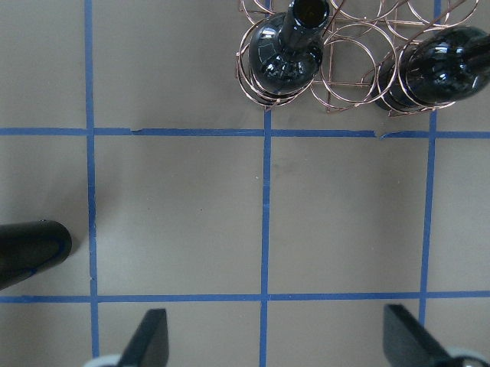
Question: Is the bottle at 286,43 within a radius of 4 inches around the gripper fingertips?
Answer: no

